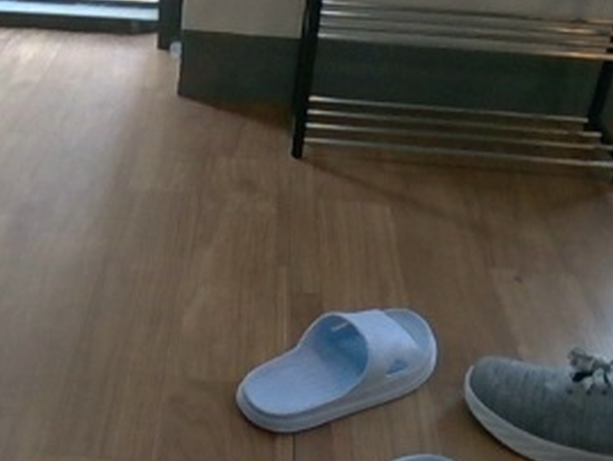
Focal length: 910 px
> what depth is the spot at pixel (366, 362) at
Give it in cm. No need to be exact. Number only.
83
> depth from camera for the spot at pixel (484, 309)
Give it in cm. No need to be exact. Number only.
102
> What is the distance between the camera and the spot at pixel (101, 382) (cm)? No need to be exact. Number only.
84
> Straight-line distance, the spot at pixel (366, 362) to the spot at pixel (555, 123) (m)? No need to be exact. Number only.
0.80
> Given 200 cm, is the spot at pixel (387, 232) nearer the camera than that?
yes
